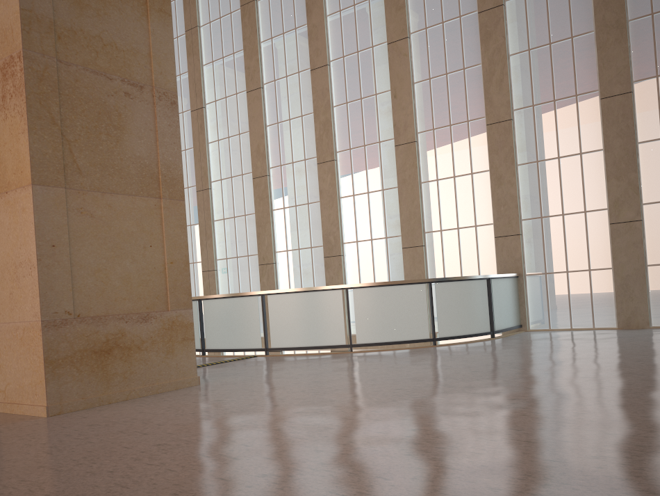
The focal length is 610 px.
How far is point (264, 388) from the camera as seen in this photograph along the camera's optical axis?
10.5m

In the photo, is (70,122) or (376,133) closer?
(70,122)

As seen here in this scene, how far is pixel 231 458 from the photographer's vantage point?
589 centimetres

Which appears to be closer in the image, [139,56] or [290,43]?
[139,56]

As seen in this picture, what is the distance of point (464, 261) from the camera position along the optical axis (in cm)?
1990

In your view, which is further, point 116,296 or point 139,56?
point 139,56

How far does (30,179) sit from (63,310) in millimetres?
2052

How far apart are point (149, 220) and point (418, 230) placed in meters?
11.5

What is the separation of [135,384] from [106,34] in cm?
604

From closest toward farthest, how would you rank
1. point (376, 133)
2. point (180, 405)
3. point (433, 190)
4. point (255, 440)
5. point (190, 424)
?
point (255, 440) → point (190, 424) → point (180, 405) → point (433, 190) → point (376, 133)

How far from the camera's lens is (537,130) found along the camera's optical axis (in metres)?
18.7

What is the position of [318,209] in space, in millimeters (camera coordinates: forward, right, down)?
(23342, -434, -1454)

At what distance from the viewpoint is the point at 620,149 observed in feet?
56.5

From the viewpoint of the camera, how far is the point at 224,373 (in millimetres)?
13207

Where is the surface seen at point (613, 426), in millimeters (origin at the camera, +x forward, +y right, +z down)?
(6101, 2858, 1797)

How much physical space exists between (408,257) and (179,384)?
11.4m

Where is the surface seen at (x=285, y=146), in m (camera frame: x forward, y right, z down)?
(24.34, -1.75, -3.94)

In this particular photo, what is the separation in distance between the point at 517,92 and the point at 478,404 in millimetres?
13698

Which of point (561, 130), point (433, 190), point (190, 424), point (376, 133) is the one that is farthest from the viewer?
point (376, 133)

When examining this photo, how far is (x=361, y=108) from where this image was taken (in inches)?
878

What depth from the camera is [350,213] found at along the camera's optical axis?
22.5 metres

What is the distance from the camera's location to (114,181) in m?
10.6

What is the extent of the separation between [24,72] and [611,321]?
612 inches
